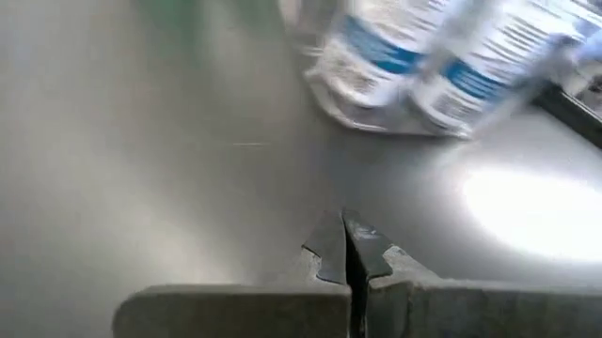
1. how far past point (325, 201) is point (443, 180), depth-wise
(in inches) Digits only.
2.0
